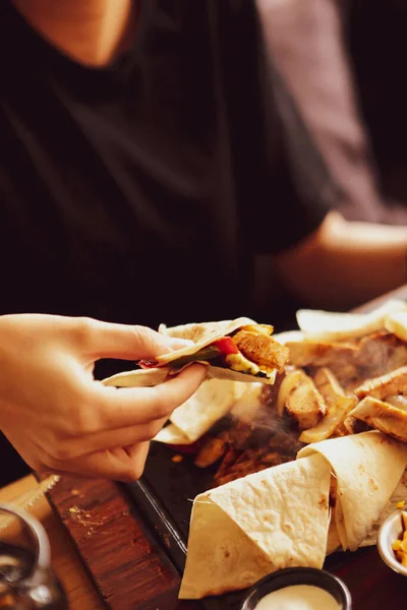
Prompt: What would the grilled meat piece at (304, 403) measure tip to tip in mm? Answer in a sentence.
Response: At its longest, the grilled meat piece at (304, 403) measures roughly 45 millimeters.

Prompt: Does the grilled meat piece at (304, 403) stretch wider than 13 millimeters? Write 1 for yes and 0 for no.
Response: 1

